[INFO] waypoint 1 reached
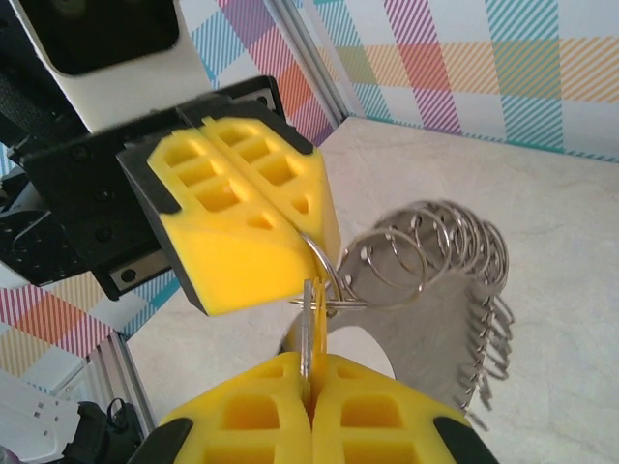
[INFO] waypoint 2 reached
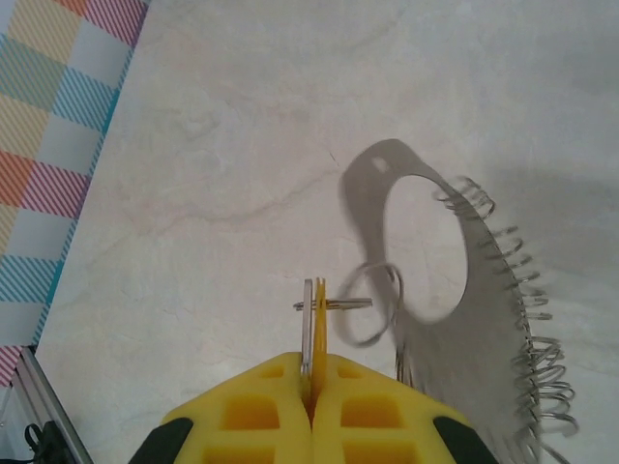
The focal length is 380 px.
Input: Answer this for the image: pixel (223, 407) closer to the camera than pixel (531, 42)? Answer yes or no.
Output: yes
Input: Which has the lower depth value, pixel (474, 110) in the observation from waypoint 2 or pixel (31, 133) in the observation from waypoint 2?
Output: Looks like pixel (474, 110) in the observation from waypoint 2.
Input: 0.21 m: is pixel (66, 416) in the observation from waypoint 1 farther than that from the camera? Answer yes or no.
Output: yes
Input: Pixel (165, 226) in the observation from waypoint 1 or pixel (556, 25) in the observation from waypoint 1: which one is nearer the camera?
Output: That's pixel (165, 226) in the observation from waypoint 1.
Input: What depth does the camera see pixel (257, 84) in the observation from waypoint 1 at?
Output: I'd say 0.162 m.
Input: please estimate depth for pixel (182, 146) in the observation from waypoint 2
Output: 0.504 m or so.
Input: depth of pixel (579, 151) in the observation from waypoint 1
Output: Depth: 0.550 m.
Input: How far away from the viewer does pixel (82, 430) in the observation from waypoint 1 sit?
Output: 0.496 m.
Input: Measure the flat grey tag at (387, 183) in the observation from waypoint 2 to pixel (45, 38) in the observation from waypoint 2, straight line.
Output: approx 0.658 m
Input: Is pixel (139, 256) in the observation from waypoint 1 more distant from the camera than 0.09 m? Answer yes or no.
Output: yes
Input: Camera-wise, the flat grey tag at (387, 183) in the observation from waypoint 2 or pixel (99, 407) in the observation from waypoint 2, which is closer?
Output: That would be the flat grey tag at (387, 183) in the observation from waypoint 2.
